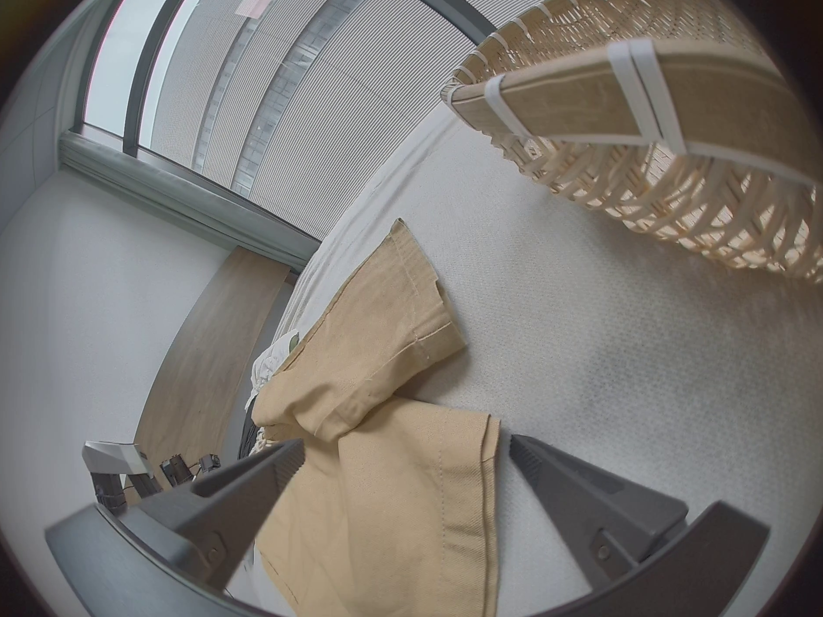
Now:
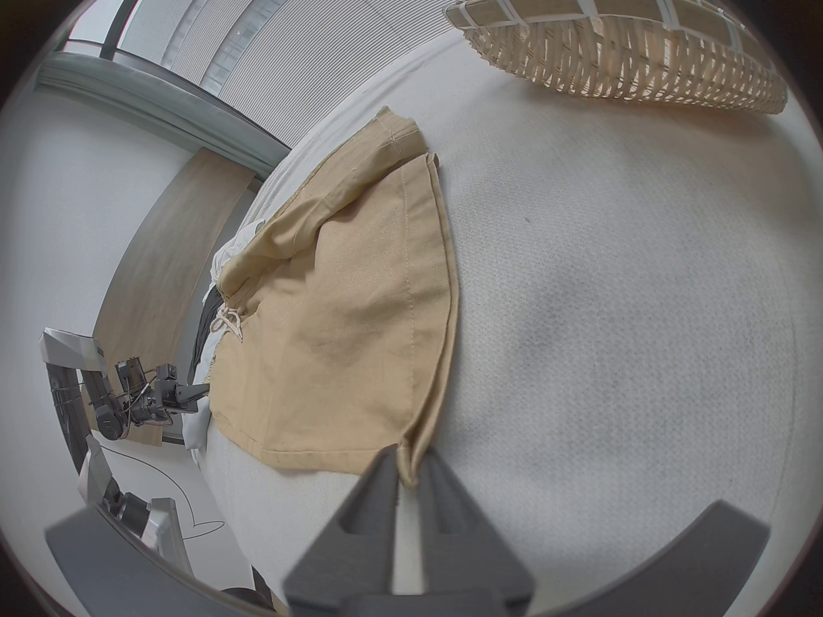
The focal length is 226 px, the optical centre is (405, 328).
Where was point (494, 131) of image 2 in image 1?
[569, 334]
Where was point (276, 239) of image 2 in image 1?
[297, 417]
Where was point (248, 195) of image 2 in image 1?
[286, 288]
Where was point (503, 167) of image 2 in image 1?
[592, 444]
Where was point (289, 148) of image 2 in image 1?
[318, 243]
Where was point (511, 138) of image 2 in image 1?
[604, 365]
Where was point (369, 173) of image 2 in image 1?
[388, 389]
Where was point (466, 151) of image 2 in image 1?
[525, 373]
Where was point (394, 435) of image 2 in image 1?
out of view
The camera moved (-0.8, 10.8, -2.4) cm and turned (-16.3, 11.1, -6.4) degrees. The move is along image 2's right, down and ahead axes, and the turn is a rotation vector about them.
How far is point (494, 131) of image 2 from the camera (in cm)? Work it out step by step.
Same point in image 1: (569, 334)
Lens distortion: too large to triangulate
Depth by eye ~ 10.7 cm
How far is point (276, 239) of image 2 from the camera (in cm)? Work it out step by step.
Same point in image 1: (297, 417)
Lens distortion: too large to triangulate
Depth by eye ~ 20.0 cm
